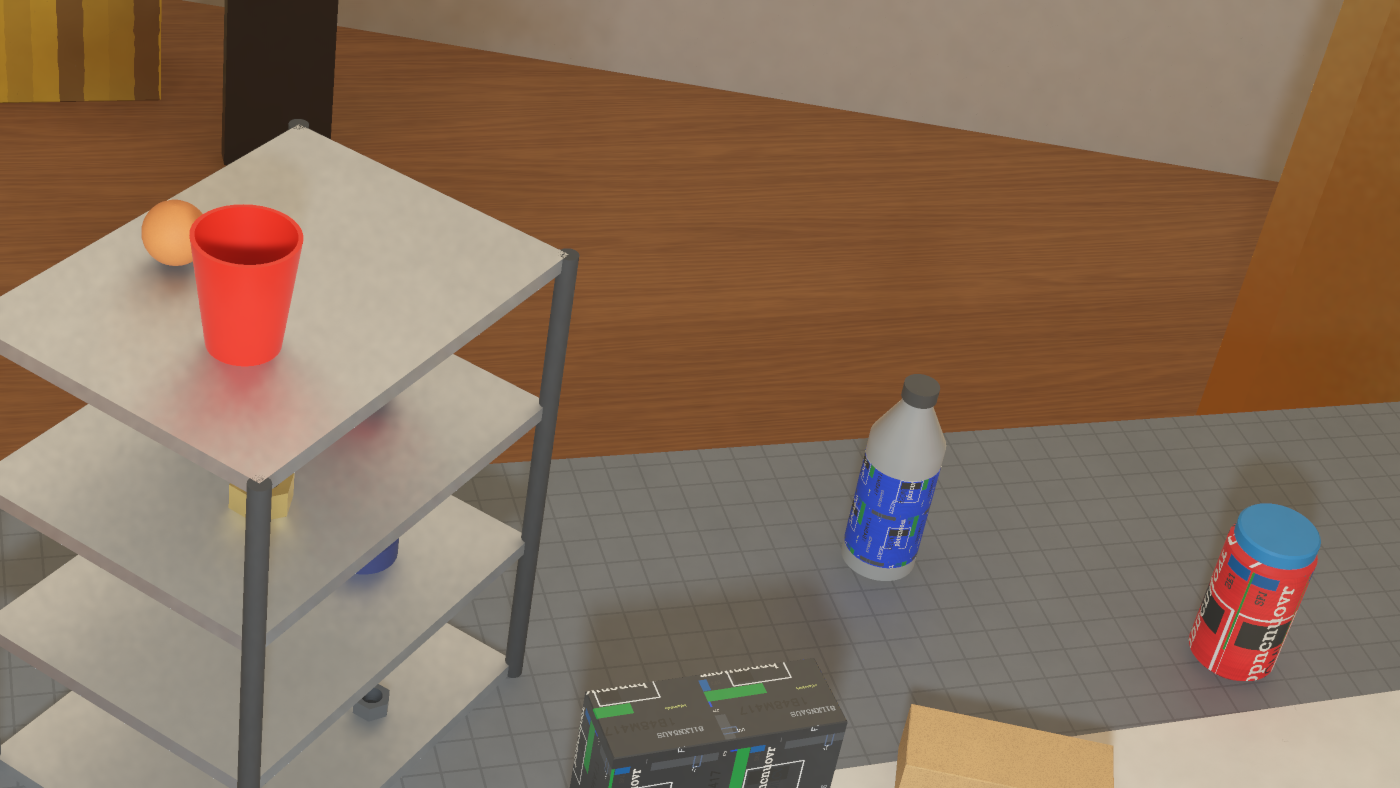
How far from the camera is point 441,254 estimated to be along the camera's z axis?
1521 mm

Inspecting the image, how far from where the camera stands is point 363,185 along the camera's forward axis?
1.573 m

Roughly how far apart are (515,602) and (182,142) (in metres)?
2.254

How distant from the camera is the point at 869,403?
3.491 metres

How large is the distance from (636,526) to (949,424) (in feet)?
5.238

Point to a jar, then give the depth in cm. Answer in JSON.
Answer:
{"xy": [1255, 592], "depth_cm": 183.7}

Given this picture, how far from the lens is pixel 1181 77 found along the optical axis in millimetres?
4107

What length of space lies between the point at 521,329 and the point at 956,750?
189.3cm

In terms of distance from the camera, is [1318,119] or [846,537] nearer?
[846,537]

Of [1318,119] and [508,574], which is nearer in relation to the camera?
[508,574]

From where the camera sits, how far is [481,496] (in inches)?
76.64

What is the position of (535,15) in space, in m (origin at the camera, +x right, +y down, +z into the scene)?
(-0.301, -0.693, 4.126)

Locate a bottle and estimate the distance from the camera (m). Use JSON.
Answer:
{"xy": [896, 485], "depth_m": 1.872}

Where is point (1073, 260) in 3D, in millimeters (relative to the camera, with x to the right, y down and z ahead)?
(647, -231, 3903)

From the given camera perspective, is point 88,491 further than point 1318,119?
No

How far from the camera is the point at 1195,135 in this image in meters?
4.177

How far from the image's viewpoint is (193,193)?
1.535 metres

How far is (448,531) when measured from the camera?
66.62 inches

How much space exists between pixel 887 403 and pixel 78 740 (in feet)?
6.588
